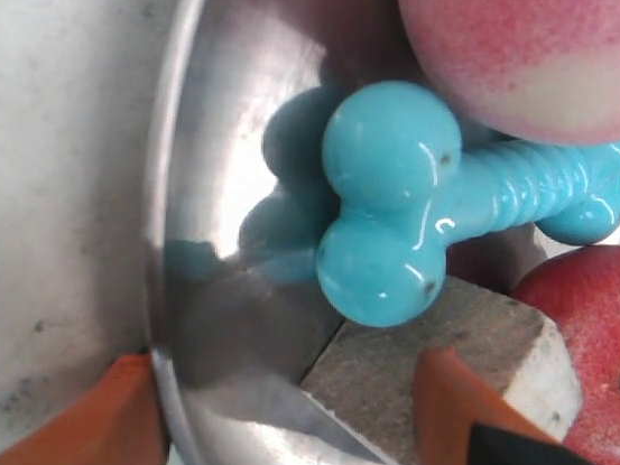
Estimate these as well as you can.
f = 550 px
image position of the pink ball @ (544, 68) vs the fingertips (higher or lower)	higher
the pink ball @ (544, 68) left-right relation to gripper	right
